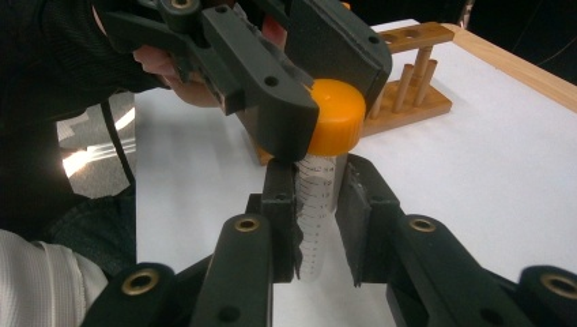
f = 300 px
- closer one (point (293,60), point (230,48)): point (230,48)
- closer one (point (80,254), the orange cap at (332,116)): orange cap at (332,116)
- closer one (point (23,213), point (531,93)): point (23,213)
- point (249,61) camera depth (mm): 68
